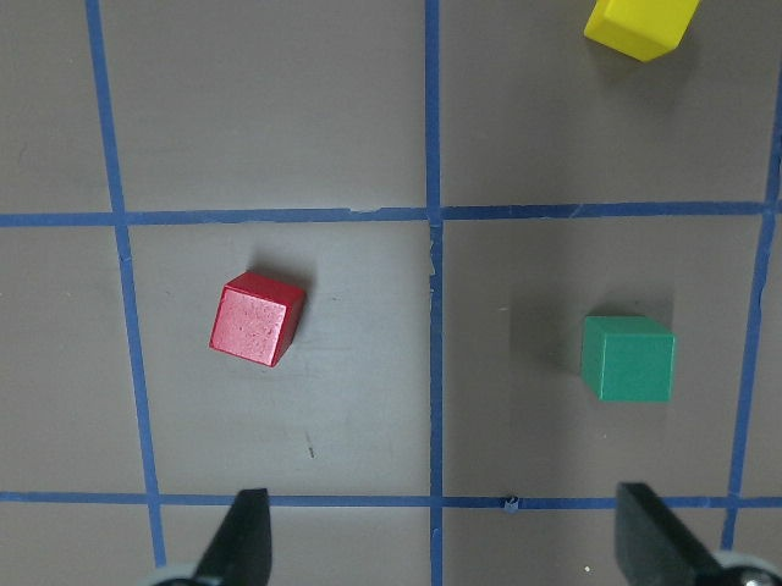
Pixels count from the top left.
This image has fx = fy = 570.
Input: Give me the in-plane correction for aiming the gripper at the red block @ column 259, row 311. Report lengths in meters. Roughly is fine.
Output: left by 0.11 m / up by 0.02 m
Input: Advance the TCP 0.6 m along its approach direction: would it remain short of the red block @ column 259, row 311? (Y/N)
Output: N
